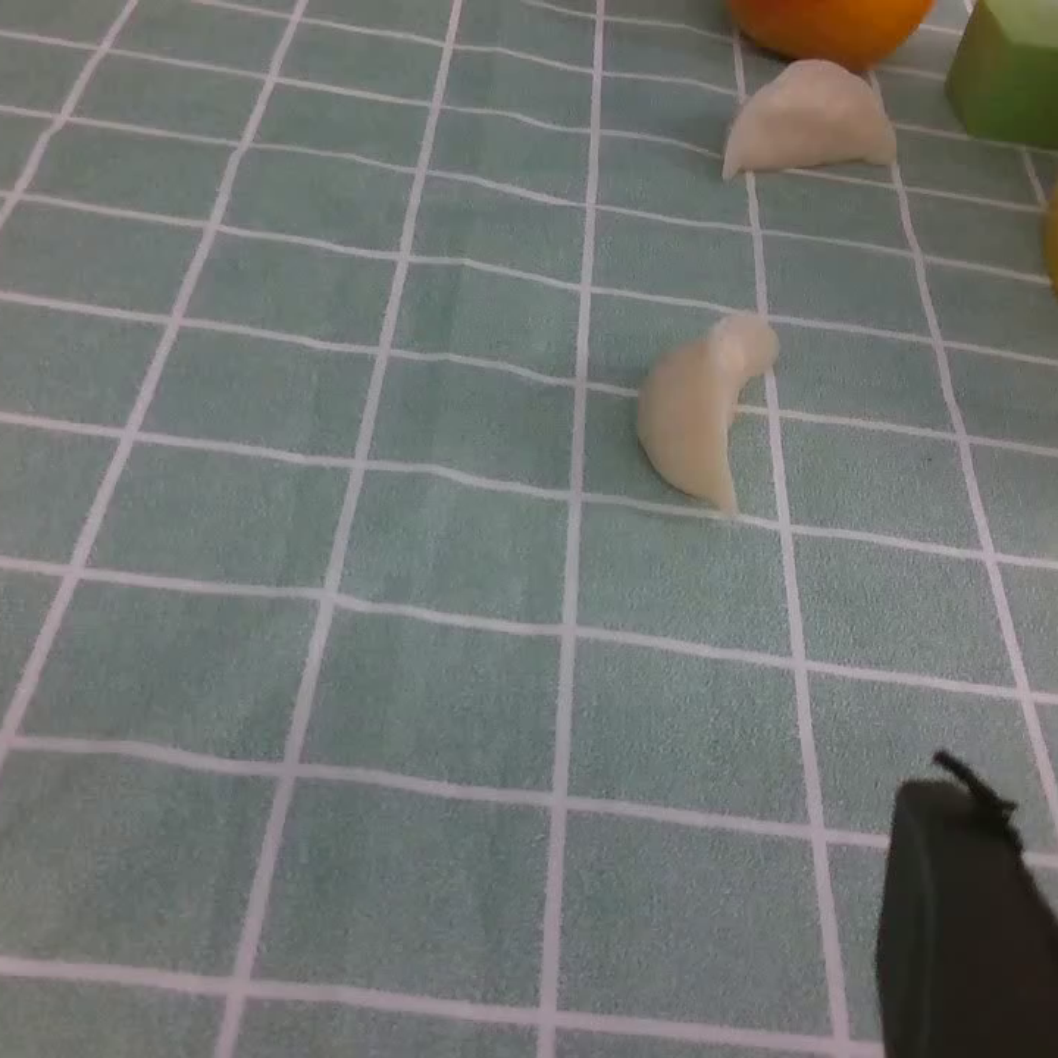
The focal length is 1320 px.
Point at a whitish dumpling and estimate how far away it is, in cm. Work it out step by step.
Position in the image: (811, 122)
Opposite edges: (800, 62), (810, 166)
Size in the image = sqrt((810 - 800)^2 + (166 - 62)^2) = 104 px
Physical size: about 3.1 cm
Distance from the camera = focal length * physical size / size in the image = 1320 * 3.1 / 104 = 39.3 cm
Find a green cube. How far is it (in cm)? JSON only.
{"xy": [1027, 63], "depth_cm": 42.7}
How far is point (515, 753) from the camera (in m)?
0.245
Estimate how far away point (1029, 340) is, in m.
0.368
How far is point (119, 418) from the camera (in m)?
0.288
